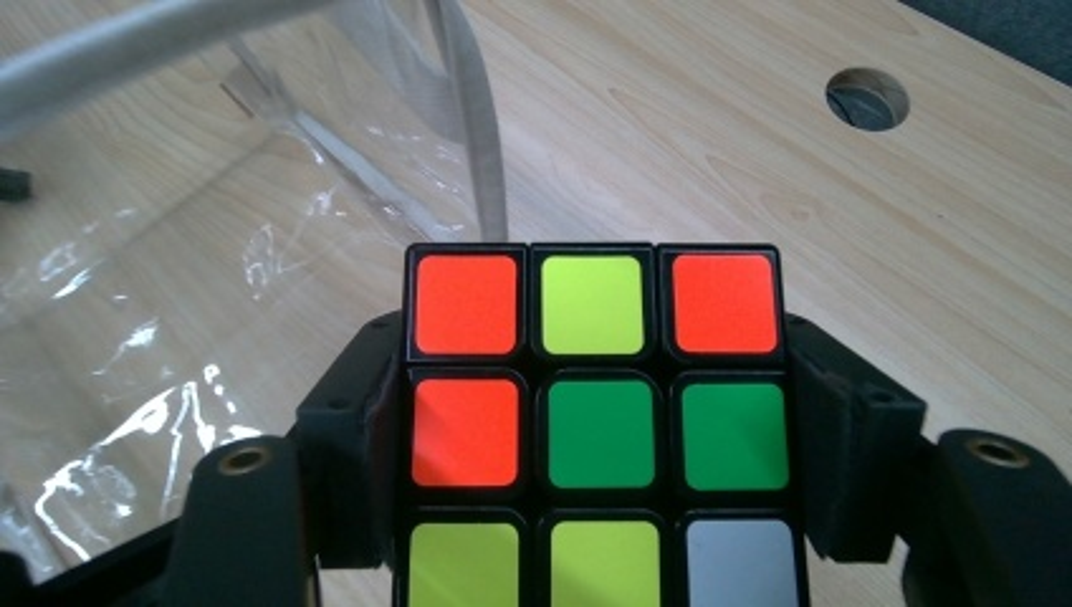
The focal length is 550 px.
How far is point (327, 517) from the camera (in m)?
0.067
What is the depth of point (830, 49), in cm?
34.7
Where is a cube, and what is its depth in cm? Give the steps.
Position in the image: (595, 418)
Endpoints: (547, 433), (653, 433)
Apparent size = 653 − 547 = 106 px
True size ≈ 1.5 cm
Distance = focal length × true size / apparent size = 550 × 1.5 / 106 = 7.8 cm
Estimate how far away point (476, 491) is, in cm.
7.6
